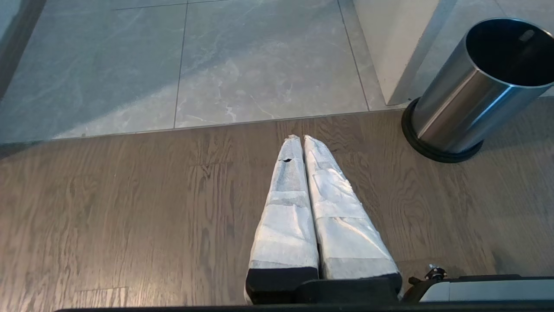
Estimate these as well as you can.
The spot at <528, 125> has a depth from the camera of 83.9cm.
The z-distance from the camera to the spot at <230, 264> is 68.9cm.
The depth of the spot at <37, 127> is 88.8cm.
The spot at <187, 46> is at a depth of 103.5cm.
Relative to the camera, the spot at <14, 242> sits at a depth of 73.0cm.
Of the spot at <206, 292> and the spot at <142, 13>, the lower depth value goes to the spot at <206, 292>.
